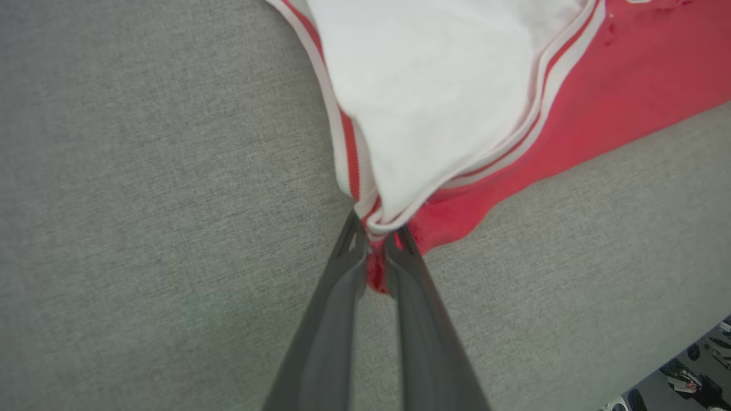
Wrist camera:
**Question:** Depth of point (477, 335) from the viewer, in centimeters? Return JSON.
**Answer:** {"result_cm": 13.7}

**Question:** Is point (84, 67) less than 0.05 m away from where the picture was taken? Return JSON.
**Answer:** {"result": false}

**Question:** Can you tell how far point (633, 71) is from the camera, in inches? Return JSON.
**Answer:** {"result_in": 6.1}

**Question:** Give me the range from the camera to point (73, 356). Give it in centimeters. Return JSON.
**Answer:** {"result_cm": 11.1}

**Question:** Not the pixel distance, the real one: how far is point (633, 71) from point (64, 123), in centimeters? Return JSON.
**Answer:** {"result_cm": 30.1}

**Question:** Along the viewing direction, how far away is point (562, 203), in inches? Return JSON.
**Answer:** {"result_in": 5.8}

